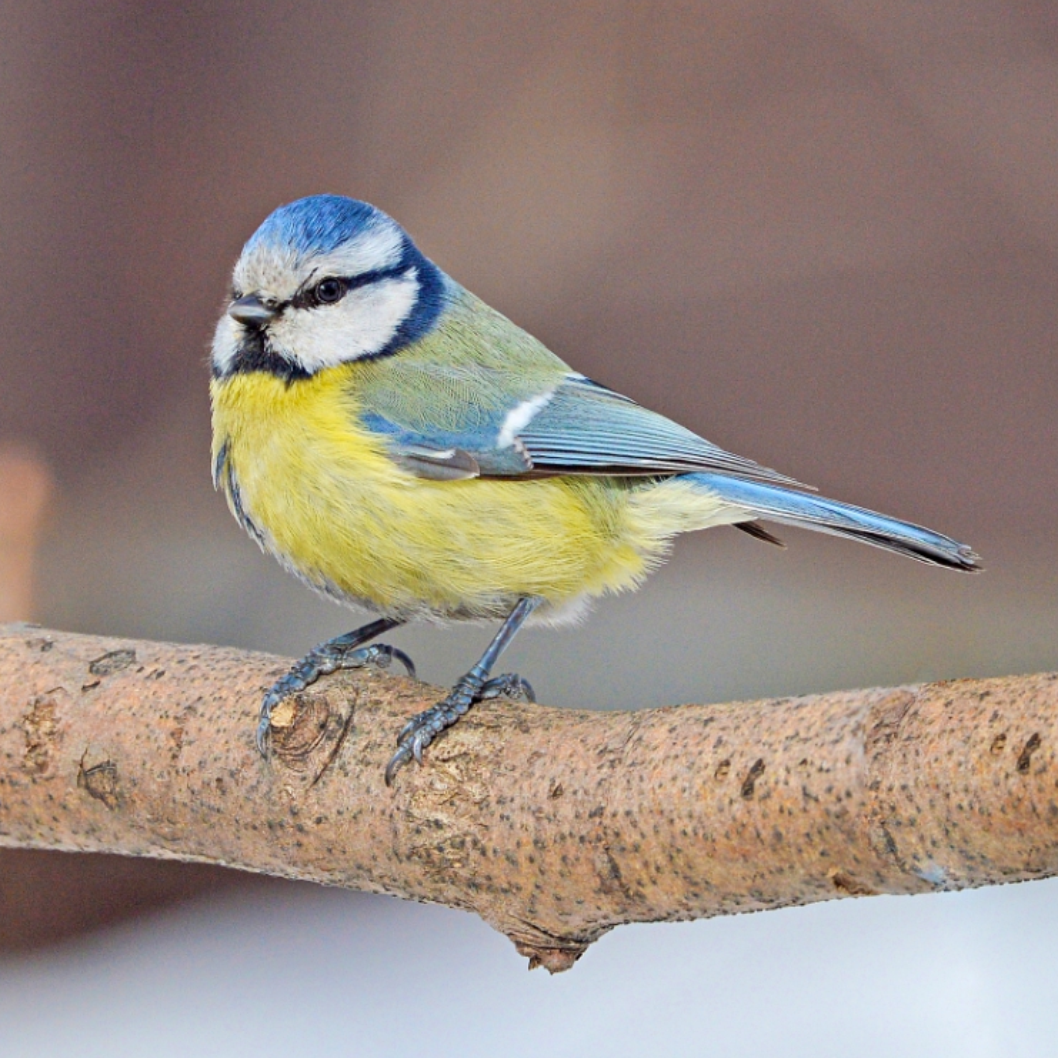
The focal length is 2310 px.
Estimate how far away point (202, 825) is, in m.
0.28
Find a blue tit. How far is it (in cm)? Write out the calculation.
Location: (456, 453)
Edge pixels: (217, 359), (977, 567)
Span in pixels = sqrt((977 - 217)^2 + (567 - 359)^2) = 788 px
Physical span: about 10.5 cm
Distance = focal length * physical span / span in pixels = 2310 * 10.5 / 788 = 30.8 cm
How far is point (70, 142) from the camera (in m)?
0.41
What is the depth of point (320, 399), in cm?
31.1
